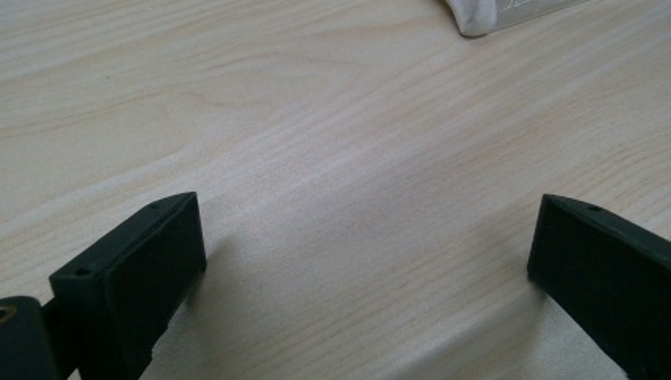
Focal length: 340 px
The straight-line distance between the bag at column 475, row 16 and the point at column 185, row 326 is 160 mm.
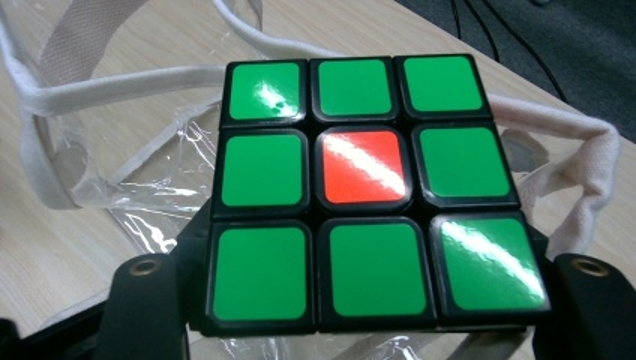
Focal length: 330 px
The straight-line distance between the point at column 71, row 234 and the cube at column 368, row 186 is 292 mm.
